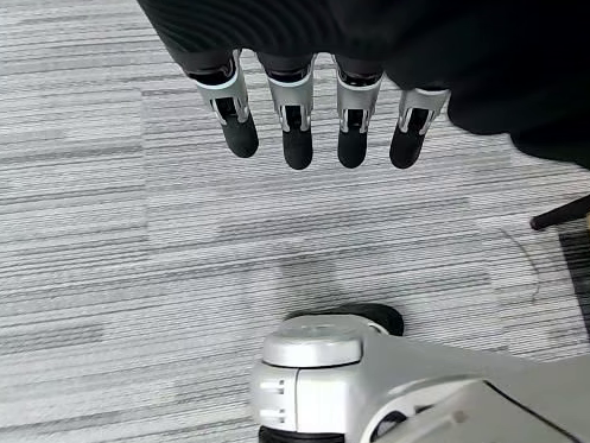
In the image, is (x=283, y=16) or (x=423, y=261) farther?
(x=423, y=261)

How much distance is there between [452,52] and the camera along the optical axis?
0.199ft

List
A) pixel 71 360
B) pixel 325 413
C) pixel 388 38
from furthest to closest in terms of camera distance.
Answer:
1. pixel 71 360
2. pixel 325 413
3. pixel 388 38

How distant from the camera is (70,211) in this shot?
58.6cm

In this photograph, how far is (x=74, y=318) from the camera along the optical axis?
0.548 meters

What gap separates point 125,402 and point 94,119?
1.426ft

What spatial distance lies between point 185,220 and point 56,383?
0.280 m

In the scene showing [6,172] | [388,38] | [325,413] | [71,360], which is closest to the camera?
[388,38]

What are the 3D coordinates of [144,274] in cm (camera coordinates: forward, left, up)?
(56.4, 22.1, -8.0)

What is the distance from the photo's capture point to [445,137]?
0.637 metres

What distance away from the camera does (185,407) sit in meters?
0.519

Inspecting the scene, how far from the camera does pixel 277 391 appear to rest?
0.748 ft

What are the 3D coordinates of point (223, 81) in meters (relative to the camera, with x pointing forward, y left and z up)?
(0.125, 0.023, 0.046)

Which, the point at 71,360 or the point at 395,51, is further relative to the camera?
the point at 71,360

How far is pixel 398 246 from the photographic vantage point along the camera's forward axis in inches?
22.80

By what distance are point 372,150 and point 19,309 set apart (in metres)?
0.579

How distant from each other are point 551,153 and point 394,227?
0.530 meters

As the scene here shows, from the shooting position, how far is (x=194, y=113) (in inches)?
25.03

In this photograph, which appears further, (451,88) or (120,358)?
(120,358)

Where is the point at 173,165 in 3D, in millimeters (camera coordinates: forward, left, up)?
(609, 191, 88)

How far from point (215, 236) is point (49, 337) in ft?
0.868

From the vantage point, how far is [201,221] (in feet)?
1.921

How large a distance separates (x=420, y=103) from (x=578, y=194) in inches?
25.09
